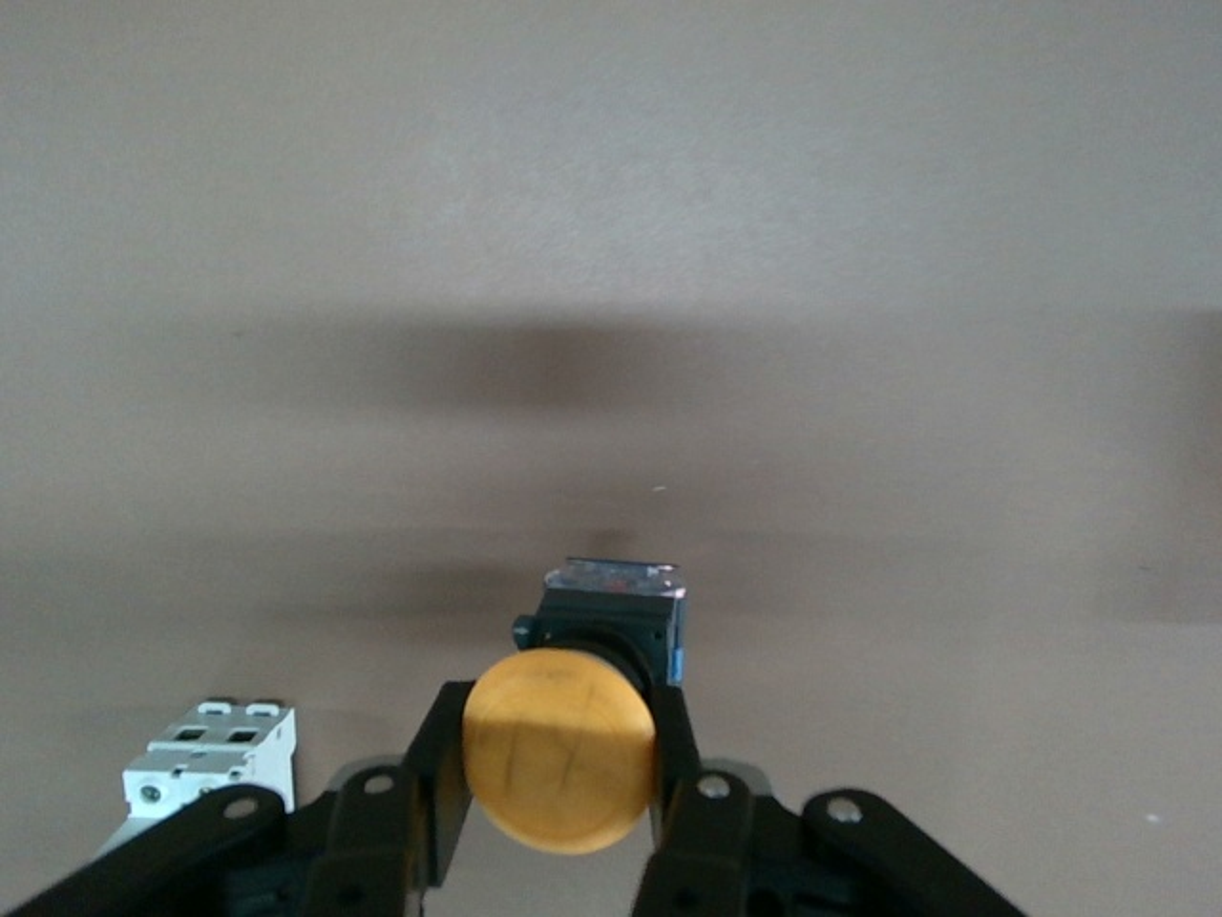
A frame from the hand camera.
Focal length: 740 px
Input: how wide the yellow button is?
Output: 3.5 cm
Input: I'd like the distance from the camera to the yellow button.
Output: 13.2 cm
